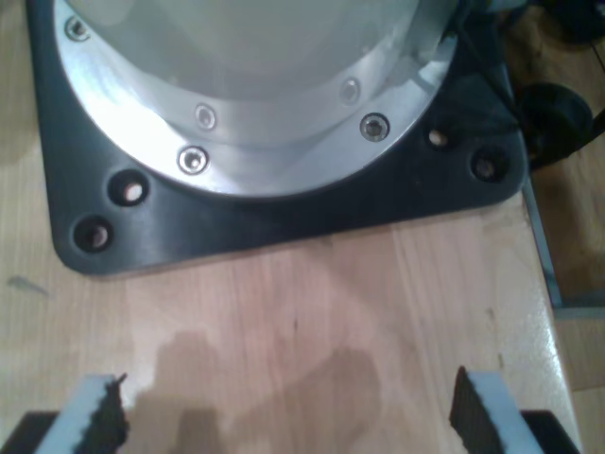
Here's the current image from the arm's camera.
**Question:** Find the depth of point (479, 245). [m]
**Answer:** 0.177 metres

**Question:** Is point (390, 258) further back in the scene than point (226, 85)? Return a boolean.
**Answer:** true

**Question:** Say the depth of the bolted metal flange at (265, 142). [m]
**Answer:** 0.164 metres

